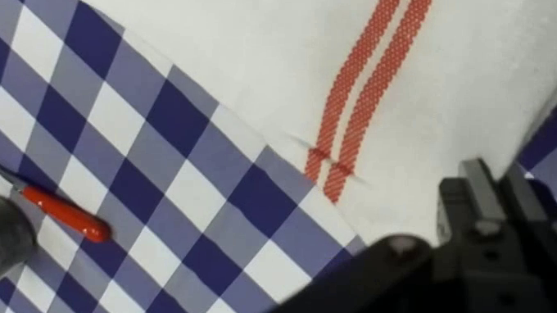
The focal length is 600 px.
<question>What distance is the spot at pixel (486, 94) from the camera at? Roughly is fine. Use a full sentence.</question>
<answer>Along the camera's viewing axis, the spot at pixel (486, 94) is 6 inches out.</answer>
<question>What distance is the spot at pixel (88, 34) from the camera at? Roughly is fine. Use a full sentence.</question>
<answer>Along the camera's viewing axis, the spot at pixel (88, 34) is 17 inches out.</answer>
<question>What distance is the spot at pixel (24, 13) from the camera at? Roughly is fine. Use a full sentence.</question>
<answer>Along the camera's viewing axis, the spot at pixel (24, 13) is 18 inches out.</answer>
